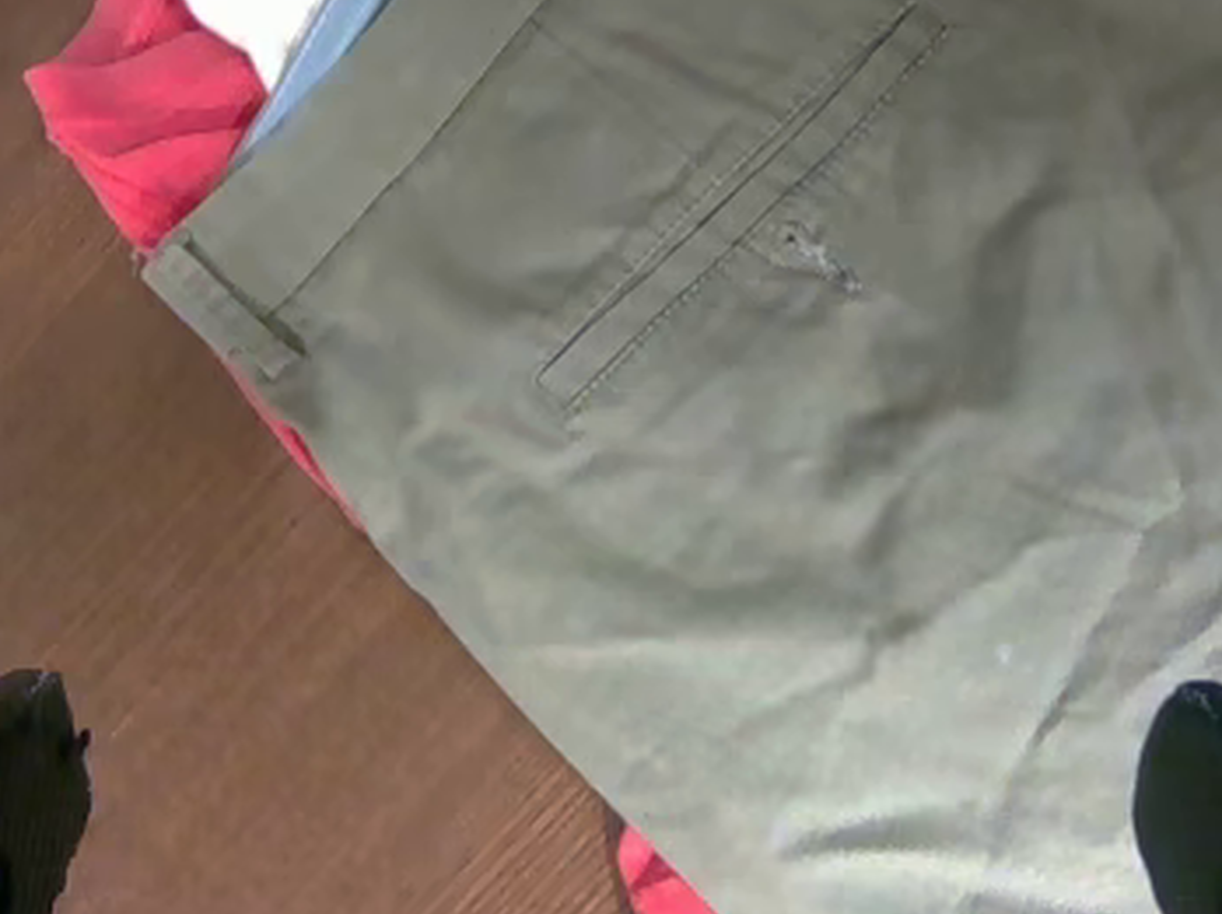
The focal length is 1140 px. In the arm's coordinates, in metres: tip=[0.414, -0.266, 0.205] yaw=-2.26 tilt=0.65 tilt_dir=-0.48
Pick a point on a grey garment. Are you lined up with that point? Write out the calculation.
Grey garment: at (943, 337)
Spot straight below the gripper: (729, 624)
Gap right in the image: about 0.051 m
Gap up in the image: about 0.065 m
Image right, in the arm's axes = (cos(yaw), sin(yaw)) = (cos(-2.26), sin(-2.26)) = (-0.636, -0.772)
Image up, in the arm's axes = (-sin(yaw), cos(yaw)) = (0.772, -0.636)
Move = gap right * image right + gap up * image up = 0.051 * (-0.636, -0.772) + 0.065 * (0.772, -0.636) = (0.018, -0.081) m
Target = tip + move = (0.414, -0.266) + (0.018, -0.081) = (0.432, -0.347) m
Length of the move = sqrt(0.018^2 + (-0.081)^2) = 0.083 m
Lined up (within 0.02 m)? 0.083 >= 0.02, so no
